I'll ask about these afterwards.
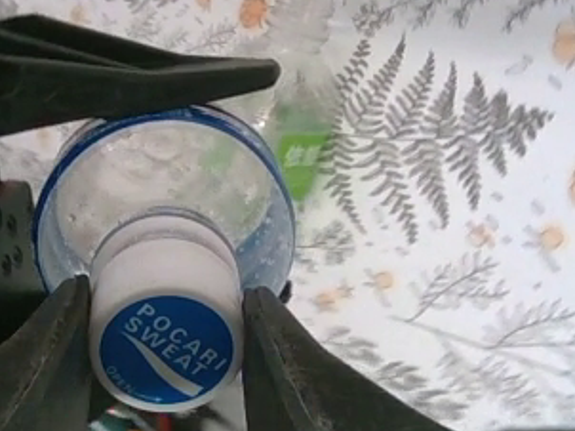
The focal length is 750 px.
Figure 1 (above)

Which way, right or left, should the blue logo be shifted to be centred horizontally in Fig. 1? right
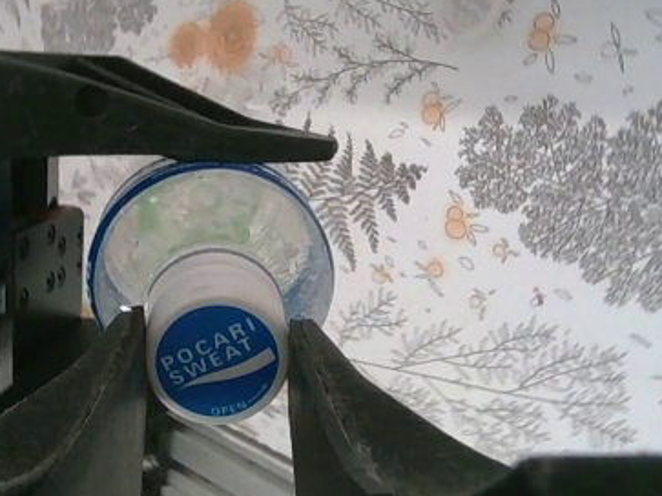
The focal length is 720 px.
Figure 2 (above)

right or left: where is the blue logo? left
